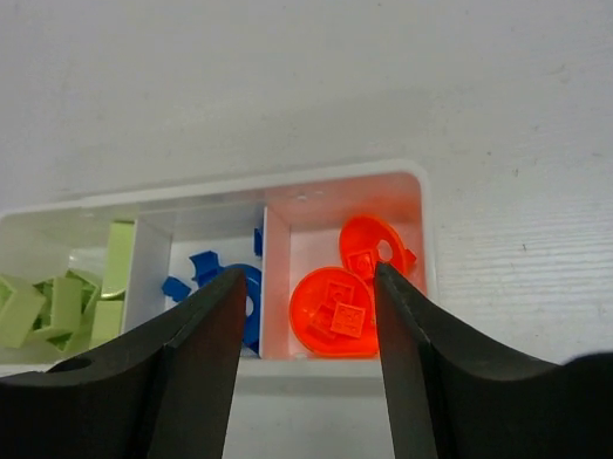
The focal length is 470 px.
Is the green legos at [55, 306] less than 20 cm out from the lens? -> nope
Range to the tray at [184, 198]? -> 25.6 cm
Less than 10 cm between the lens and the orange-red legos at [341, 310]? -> nope
